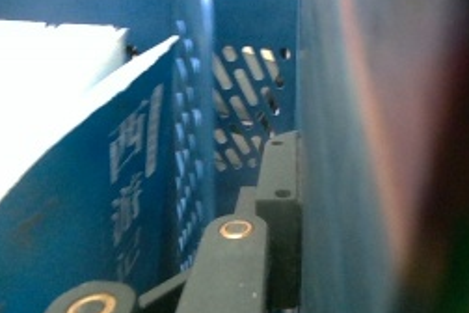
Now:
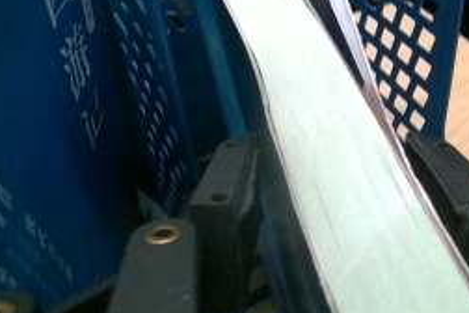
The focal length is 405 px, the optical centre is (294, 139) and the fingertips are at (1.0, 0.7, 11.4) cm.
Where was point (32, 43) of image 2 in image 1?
[85, 205]
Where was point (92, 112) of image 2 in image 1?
[128, 252]
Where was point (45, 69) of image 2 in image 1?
[91, 226]
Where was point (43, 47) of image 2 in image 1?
[96, 204]
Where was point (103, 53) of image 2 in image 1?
[156, 190]
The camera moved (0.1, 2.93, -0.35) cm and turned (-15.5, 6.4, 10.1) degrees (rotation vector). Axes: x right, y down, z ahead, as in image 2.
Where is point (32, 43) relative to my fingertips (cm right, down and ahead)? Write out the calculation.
Same point in image 1: (85, 205)
Lens distortion: small
Corrected for the turn = (85, 205) rotated by (15.5, -6.4, -10.1) degrees = (35, 137)
Parallax in y = 137 − 43 = 94 px
Pixels from centre = 137 − 139 = -2 px
Depth = (focal length × move down − pixels from centre × move ahead) ÷ parallax = (405 × 2.93 − (-2) × (-0.35)) ÷ 94 = (1186.65 − 0.7) ÷ 94 = 1185.95 ÷ 94 = 12.6 cm
Right of the camera = (x − centre x) × depth ÷ focal length = (32 − 294) × 12.6 ÷ 405 = -8.2 cm
Down from the camera = (y − centre y) × depth ÷ focal length = (43 − 139) × 12.6 ÷ 405 = -3.0 cm
From the fingertips = (right, down, depth) − fingertips = (-8.2, -3.0, 12.6) − (1.0, 0.7, 11.4) = (-9.2, -3.7, 1.2) cm
Between the fingers? no
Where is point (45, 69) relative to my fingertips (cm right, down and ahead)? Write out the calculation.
Same point in image 1: (91, 226)
Lens distortion: small
Corrected for the turn = (91, 226) rotated by (15.5, -6.4, -10.1) degrees = (49, 157)
Parallax in y = 157 − 69 = 88 px
Pixels from centre = 157 − 139 = 18 px
Depth = (focal length × move down − pixels from centre × move ahead) ÷ parallax = (405 × 2.93 − 18 × (-0.35)) ÷ 88 = (1186.65 − (-6.3)) ÷ 88 = 1192.95 ÷ 88 = 13.6 cm
Right of the camera = (x − centre x) × depth ÷ focal length = (45 − 294) × 13.6 ÷ 405 = -8.4 cm
Down from the camera = (y − centre y) × depth ÷ focal length = (69 − 139) × 13.6 ÷ 405 = -2.4 cm
From the fingertips = (right, down, depth) − fingertips = (-8.4, -2.4, 13.6) − (1.0, 0.7, 11.4) = (-9.4, -3.1, 2.2) cm
Between the fingers? no
